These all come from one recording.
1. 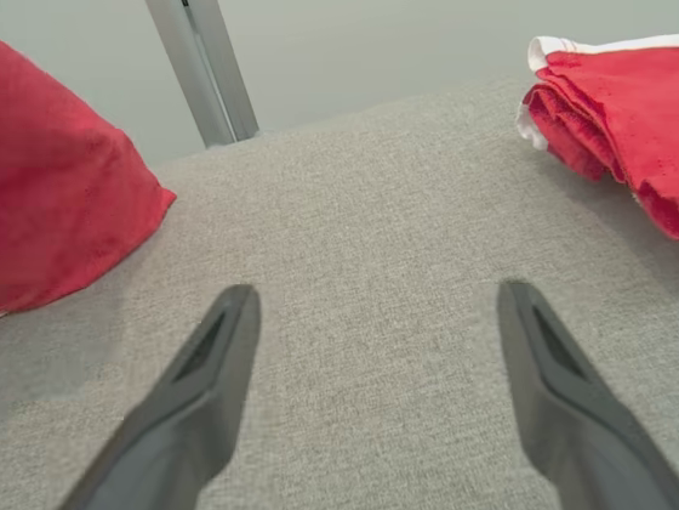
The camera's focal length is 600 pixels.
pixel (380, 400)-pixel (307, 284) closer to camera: pixel (380, 400)
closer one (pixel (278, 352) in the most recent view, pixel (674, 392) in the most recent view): pixel (674, 392) in the most recent view
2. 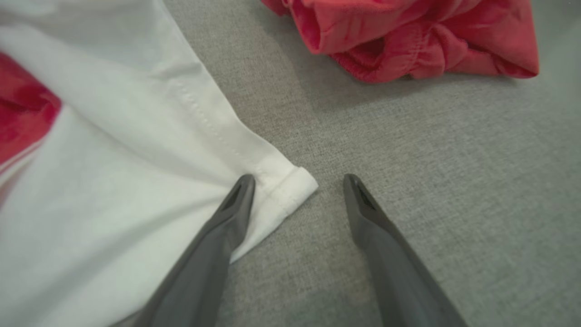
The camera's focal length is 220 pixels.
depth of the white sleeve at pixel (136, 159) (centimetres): 9.2
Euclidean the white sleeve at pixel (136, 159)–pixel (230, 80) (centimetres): 5.7
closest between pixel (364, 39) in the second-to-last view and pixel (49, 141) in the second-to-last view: pixel (49, 141) in the second-to-last view
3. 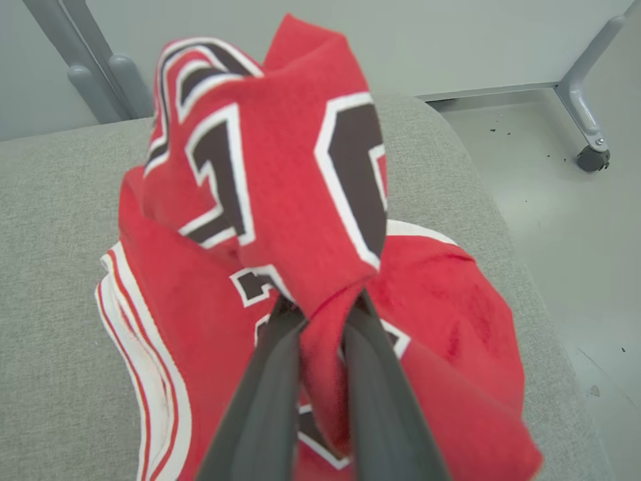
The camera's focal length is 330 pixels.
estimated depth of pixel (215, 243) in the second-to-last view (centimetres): 6.9
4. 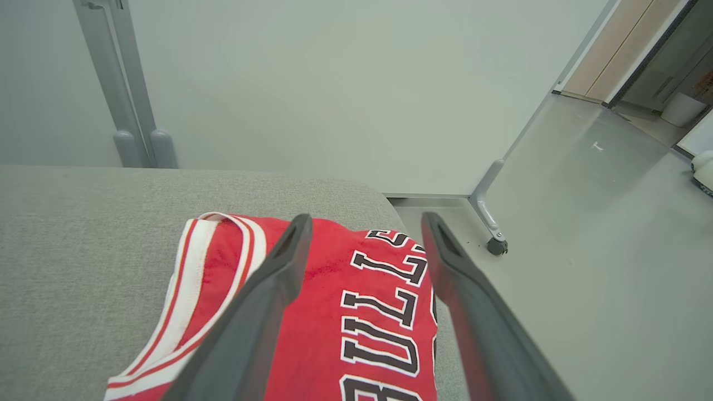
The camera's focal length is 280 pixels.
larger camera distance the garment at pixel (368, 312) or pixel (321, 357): garment at pixel (368, 312)
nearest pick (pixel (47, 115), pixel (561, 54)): pixel (47, 115)
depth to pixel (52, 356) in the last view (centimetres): 17.4
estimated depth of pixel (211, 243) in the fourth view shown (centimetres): 21.1
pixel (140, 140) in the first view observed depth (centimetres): 74.4
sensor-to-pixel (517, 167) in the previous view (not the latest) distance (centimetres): 75.7
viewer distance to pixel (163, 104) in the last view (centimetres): 54.8
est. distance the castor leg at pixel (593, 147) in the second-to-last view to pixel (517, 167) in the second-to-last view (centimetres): 19.1
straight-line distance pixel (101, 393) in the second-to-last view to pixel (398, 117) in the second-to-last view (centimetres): 32.4
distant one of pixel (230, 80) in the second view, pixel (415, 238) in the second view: pixel (230, 80) in the second view
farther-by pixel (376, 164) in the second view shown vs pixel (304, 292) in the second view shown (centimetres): 2.4
